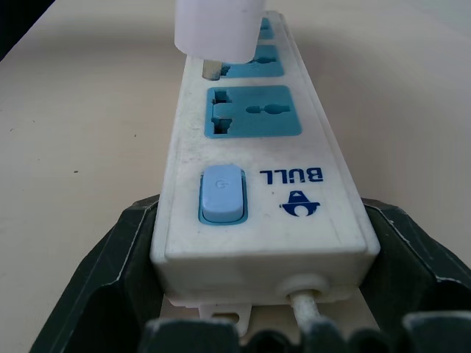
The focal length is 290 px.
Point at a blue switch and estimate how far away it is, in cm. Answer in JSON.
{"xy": [221, 184], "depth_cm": 7.4}
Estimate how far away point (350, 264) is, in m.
0.068
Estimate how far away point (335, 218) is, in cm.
7.0
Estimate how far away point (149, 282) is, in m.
0.067
